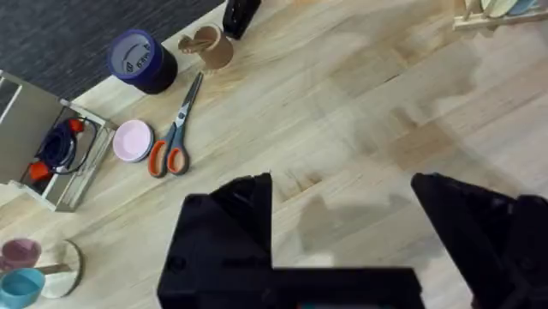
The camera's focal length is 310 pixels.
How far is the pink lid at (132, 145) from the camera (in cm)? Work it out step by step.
Physical size ≈ 7.9 cm
Opposite edges: (132, 120), (132, 161)
Size in pixels = 161 − 120 = 41 px
Depth = focal length × physical size ÷ size in pixels = 310 × 7.9 ÷ 41 = 59.7 cm
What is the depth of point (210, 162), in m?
0.55
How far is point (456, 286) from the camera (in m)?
0.41
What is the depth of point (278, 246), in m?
0.48
